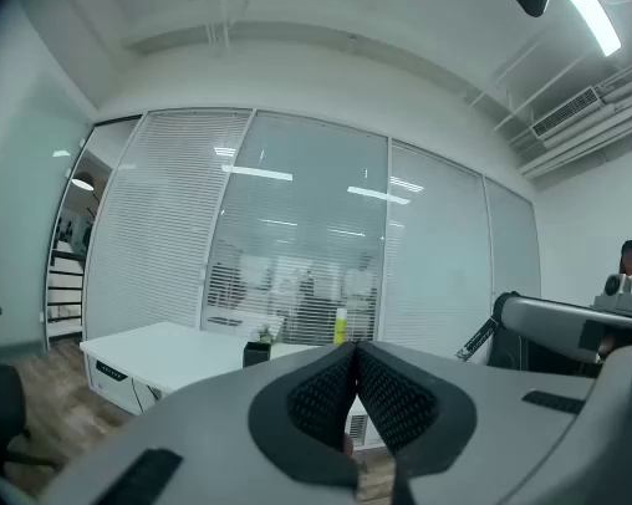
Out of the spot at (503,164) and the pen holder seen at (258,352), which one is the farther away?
The spot at (503,164) is further.
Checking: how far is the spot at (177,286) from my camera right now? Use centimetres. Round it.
It's about 100 cm away.
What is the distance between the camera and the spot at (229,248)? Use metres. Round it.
It's roughly 1.07 m from the lens.
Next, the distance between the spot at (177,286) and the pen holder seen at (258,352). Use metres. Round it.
approx 0.74 m
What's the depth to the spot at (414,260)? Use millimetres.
About 1151 mm.
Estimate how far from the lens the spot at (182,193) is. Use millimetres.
Close to 1083 mm.
